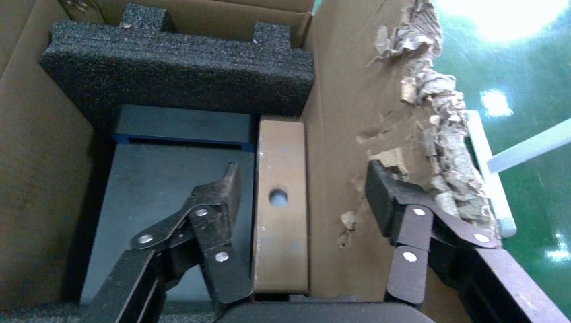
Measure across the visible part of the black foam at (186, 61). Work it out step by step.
Actual span: about 26.6 cm
Opposite edges: (49, 73), (310, 52)
Span in pixels = sqrt((310 - 49)^2 + (73 - 52)^2) = 262 px
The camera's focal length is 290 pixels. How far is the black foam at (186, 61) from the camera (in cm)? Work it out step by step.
Depth = focal length * actual span / span in pixels = 290 * 26.6 / 262 = 29.4 cm
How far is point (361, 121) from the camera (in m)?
0.202
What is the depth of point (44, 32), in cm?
28.4
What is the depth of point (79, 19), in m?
0.325
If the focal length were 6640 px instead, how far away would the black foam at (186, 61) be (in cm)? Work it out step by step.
Depth = focal length * actual span / span in pixels = 6640 * 26.6 / 262 = 674.1 cm
